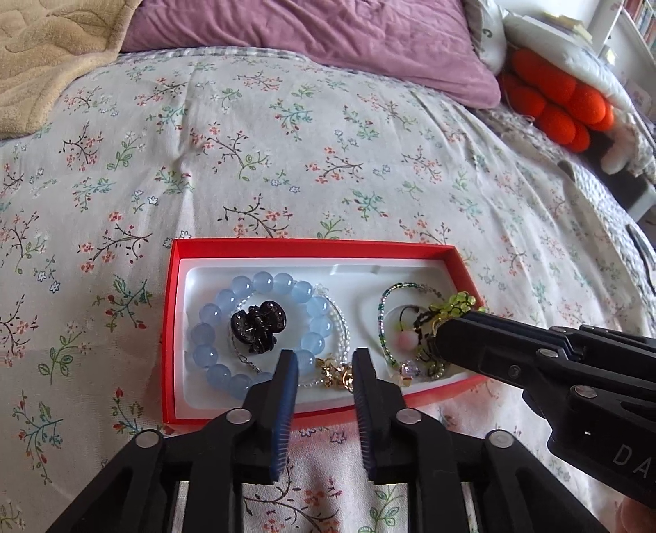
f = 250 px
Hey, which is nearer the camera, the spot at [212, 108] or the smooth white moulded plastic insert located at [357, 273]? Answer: The smooth white moulded plastic insert located at [357, 273] is nearer.
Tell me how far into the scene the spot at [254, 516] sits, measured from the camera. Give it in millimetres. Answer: It's roughly 120 millimetres from the lens.
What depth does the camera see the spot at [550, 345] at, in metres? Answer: Depth: 0.086 metres.
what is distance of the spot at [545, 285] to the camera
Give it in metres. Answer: Roughly 0.286 metres from the viewpoint.
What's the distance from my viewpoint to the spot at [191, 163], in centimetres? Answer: Depth: 24.1 centimetres.
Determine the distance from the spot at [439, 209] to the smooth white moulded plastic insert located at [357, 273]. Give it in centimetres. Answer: The distance is about 16.5 centimetres.
